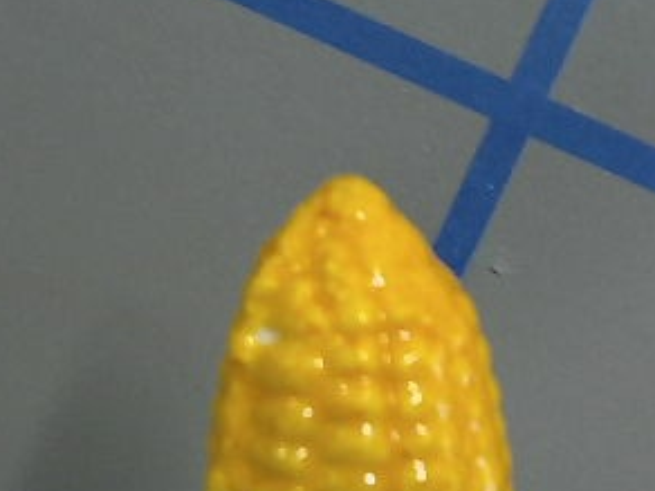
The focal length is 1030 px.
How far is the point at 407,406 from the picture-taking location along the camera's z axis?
0.124 meters

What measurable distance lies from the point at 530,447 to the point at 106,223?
11.9 cm

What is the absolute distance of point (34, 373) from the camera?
25.7 cm

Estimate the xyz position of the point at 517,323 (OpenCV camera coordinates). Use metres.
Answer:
(0.047, 0.019, 0.261)

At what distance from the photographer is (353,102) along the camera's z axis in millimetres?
251

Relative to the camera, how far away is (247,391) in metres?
0.127

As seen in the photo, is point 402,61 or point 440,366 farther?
point 402,61

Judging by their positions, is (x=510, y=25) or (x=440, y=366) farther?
(x=510, y=25)

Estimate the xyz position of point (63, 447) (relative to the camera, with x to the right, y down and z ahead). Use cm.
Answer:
(-6.6, 5.0, 26.0)

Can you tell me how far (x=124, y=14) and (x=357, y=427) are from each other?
0.154 m

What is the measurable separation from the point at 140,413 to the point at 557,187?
0.117 metres

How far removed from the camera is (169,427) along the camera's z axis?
0.260 meters

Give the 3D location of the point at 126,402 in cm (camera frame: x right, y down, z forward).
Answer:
(-5.0, 3.9, 25.9)

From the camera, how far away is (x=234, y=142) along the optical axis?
0.822 feet

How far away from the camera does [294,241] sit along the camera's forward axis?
0.446 ft

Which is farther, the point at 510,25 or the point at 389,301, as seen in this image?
the point at 510,25

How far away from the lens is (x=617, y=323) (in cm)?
26.3

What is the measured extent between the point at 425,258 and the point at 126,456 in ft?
0.483

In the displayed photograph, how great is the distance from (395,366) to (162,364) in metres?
0.142

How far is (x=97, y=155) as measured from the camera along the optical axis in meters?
0.249

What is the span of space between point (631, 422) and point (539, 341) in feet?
0.102
